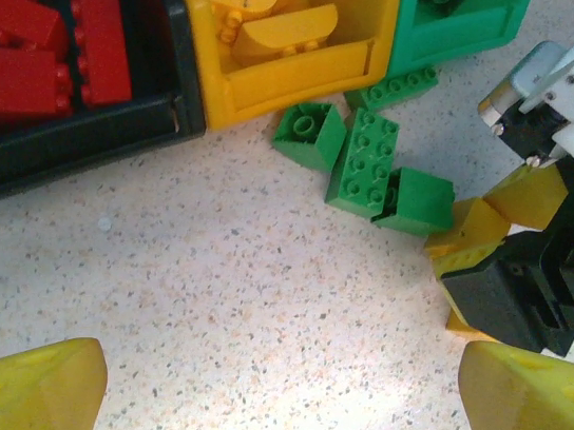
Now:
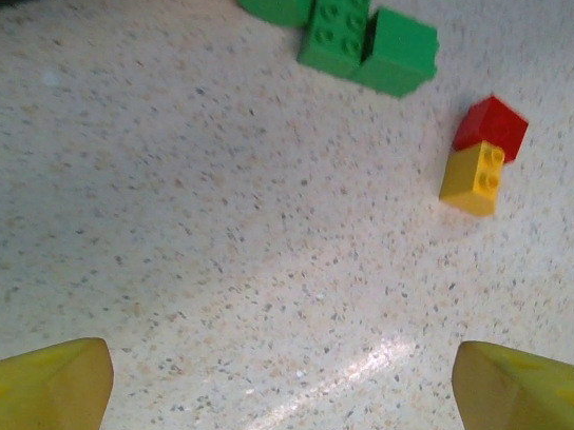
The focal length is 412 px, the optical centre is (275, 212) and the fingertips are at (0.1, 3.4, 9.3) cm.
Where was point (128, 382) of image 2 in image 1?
out of view
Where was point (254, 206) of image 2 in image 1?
[277, 339]
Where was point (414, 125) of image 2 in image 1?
[426, 259]
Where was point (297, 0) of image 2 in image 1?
[327, 152]
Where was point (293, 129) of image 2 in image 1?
[316, 265]
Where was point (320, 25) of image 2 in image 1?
[348, 177]
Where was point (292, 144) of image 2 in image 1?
[314, 280]
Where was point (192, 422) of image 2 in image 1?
out of view
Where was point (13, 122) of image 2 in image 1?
[70, 265]
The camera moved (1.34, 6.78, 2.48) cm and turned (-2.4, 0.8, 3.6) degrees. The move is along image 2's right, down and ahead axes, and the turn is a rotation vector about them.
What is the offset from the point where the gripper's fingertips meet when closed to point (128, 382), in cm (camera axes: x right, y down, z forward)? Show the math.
Match in image 1: out of view, so can't triangulate
Depth by eye ≈ 18.8 cm
Right of the camera = (x - centre x) · depth / focal length = (128 - 275) · 18.8 / 412 = -6.7 cm
Down from the camera = (y - centre y) · depth / focal length = (382 - 212) · 18.8 / 412 = 7.8 cm
Offset = (right, down, depth) - fingertips = (-6.7, 7.8, 18.8) - (0.1, 3.4, 9.3) = (-6.8, 4.4, 9.5) cm
Between the fingers? no
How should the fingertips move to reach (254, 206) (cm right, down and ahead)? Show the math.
Match in image 1: (277, 339)
Lens distortion: small
With the camera's turn undone = (277, 339) rotated by (2.4, -0.8, -3.6) degrees = (279, 320)
Shift in y = 320 - 206 = 114 px
Pixels from centre = 320 - 212 = 108 px
Depth = (focal length · move down - pixels from centre · move ahead) / shift = (412 · 6.78 - 108 · 2.48) / 114 = (2793.36 - 267.84) / 114 = 2525.52 / 114 = 22.2 cm
Right of the camera = (x - centre x) · depth / focal length = (254 - 275) · 22.2 / 412 = -1.1 cm
Down from the camera = (y - centre y) · depth / focal length = (206 - 212) · 22.2 / 412 = -0.3 cm
Offset = (right, down, depth) - fingertips = (-1.1, -0.3, 22.2) - (0.1, 3.4, 9.3) = (-1.2, -3.7, 12.9) cm
Between the fingers? no
